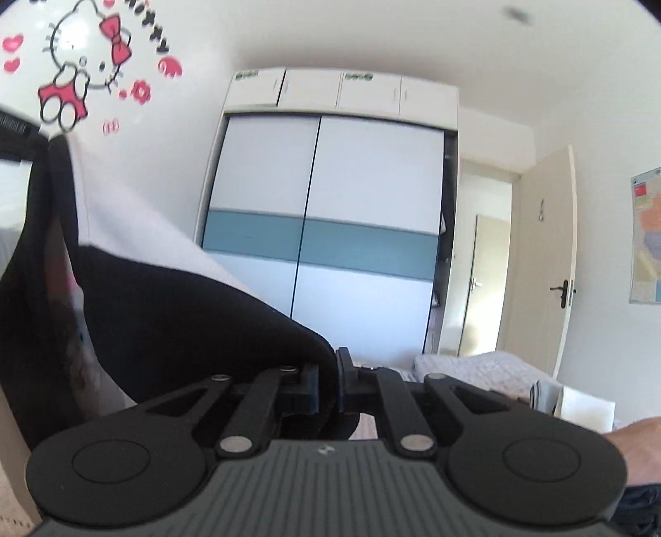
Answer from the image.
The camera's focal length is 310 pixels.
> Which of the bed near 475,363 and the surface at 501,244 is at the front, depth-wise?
The bed near 475,363
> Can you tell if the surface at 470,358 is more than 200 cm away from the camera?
No
